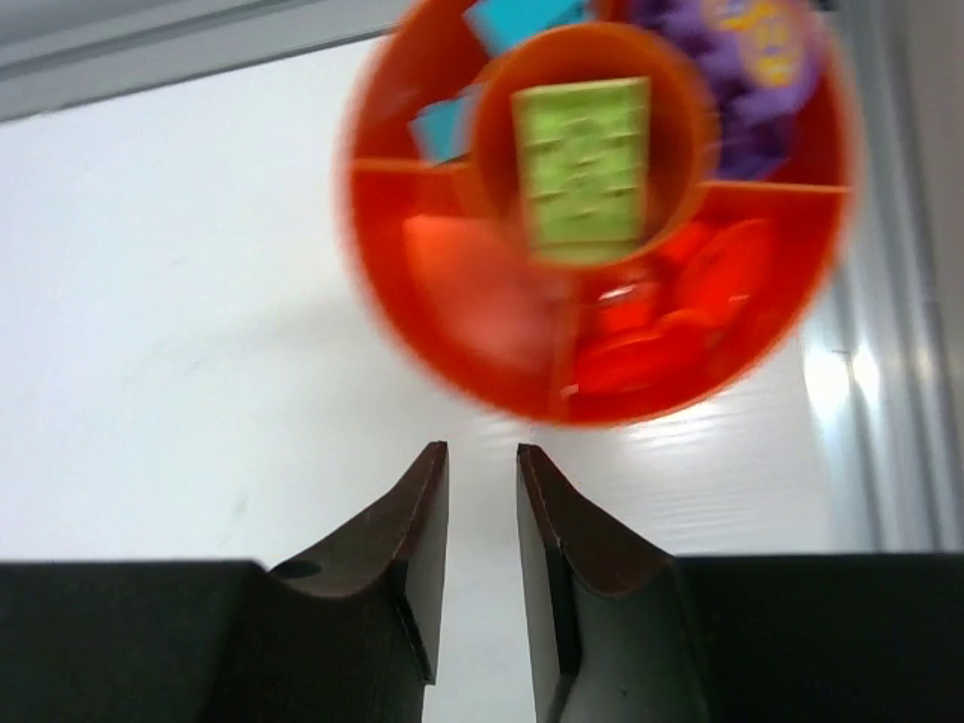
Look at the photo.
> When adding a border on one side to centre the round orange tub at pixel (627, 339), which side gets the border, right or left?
right
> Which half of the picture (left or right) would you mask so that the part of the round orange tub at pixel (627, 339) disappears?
right
